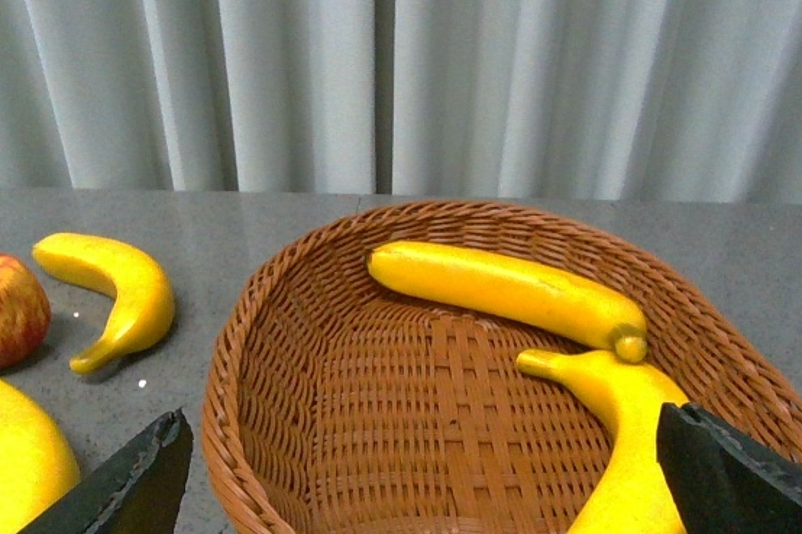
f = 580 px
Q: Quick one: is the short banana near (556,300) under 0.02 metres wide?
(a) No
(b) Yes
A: (a)
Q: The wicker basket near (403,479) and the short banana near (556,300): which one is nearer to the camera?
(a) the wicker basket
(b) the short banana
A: (a)
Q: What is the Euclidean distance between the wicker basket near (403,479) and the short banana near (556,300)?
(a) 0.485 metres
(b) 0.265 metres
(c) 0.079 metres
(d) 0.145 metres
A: (d)
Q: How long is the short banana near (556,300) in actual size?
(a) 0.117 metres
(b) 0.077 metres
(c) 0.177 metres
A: (c)
